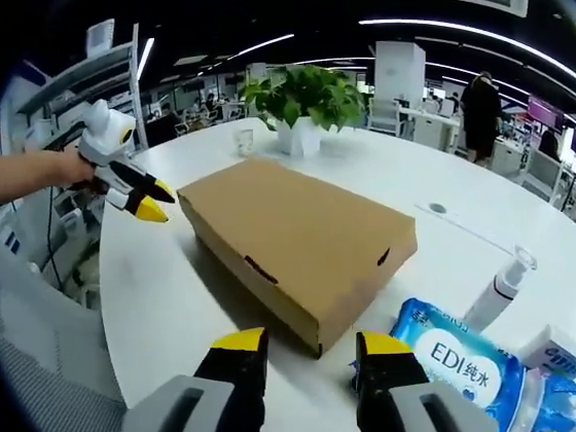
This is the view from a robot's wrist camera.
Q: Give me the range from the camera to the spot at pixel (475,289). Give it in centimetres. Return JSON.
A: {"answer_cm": 20.6}
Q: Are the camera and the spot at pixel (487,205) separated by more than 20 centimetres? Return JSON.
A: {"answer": true}
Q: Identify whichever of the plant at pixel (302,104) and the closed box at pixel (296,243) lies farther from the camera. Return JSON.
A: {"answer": "plant"}
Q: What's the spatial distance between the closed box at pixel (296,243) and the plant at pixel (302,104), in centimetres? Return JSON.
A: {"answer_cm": 49.1}
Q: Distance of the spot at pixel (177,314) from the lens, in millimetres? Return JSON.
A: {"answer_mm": 228}
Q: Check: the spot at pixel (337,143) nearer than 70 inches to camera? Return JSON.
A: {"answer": true}
